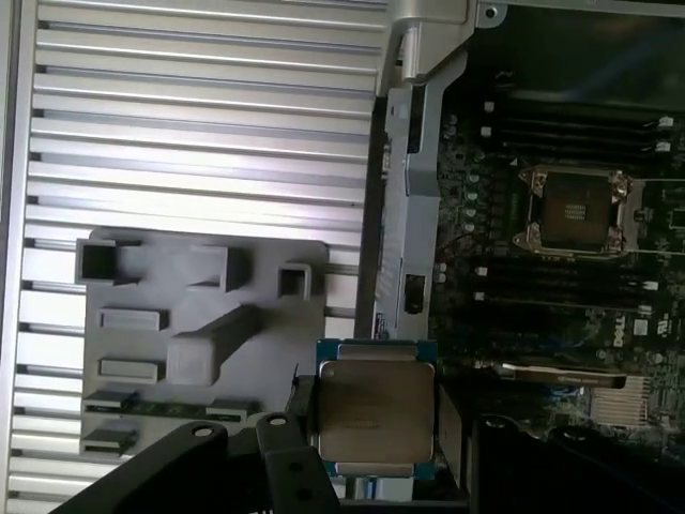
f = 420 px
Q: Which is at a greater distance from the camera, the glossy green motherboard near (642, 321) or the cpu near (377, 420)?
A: the glossy green motherboard
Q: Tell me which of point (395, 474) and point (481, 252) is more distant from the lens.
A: point (481, 252)
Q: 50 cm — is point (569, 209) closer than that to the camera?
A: yes
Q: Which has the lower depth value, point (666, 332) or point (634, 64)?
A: point (634, 64)
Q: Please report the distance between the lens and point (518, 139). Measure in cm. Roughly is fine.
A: 36 cm
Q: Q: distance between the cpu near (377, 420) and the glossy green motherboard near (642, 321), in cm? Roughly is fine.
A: 33 cm
